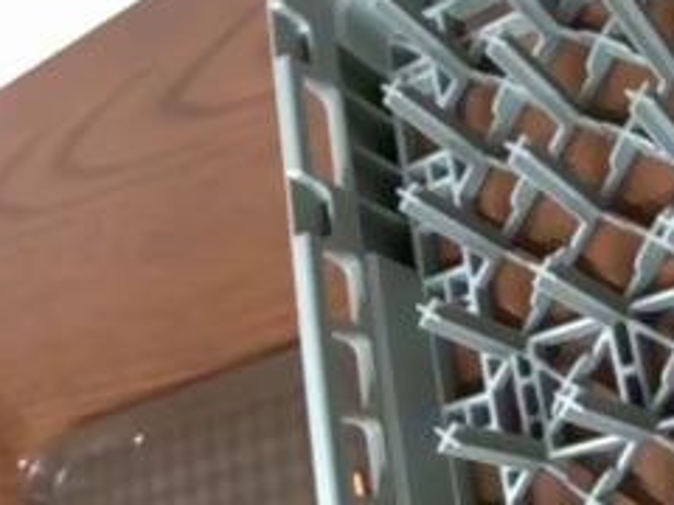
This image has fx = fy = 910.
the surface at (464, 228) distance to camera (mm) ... 430
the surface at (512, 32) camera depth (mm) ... 477
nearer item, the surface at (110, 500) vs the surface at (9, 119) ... surface at (110, 500)
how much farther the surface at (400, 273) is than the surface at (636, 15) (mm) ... 62
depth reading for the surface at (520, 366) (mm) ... 418
